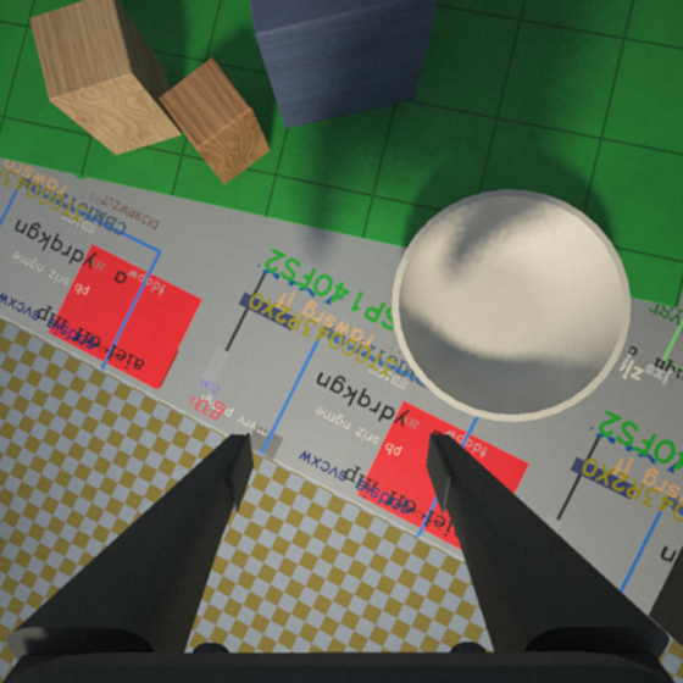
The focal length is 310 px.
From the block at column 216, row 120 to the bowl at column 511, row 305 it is 17 cm.
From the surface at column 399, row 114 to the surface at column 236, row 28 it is 10 cm.
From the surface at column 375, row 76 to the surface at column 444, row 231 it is 8 cm.
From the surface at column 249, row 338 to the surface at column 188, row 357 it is 4 cm.
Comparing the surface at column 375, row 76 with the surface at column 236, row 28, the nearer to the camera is the surface at column 375, row 76.
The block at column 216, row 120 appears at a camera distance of 14 cm.
